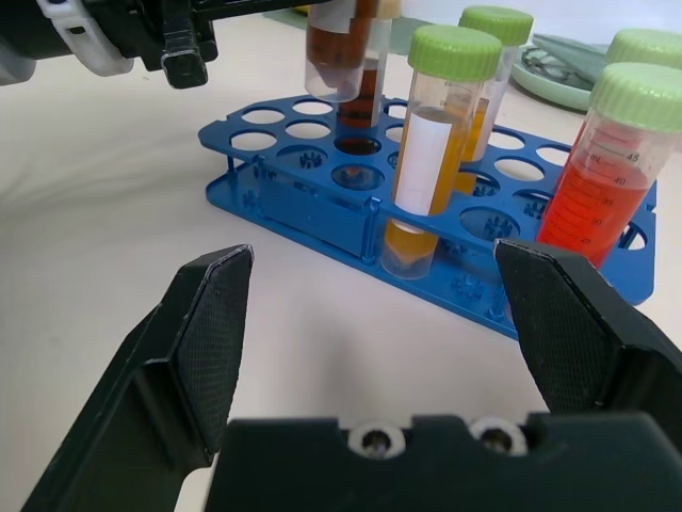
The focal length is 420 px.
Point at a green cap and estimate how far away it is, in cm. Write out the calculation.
Location: (458, 53)
Endpoints: (411, 44), (496, 62)
Size in pixels = √((496 − 411)² + (62 − 44)²) = 87 px
Real size ≈ 3.1 cm
Depth = focal length × real size ÷ size in pixels = 420 × 3.1 ÷ 87 = 15.0 cm
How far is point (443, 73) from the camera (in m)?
0.150
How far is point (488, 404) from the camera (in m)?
0.165
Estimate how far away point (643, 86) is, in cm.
12.6
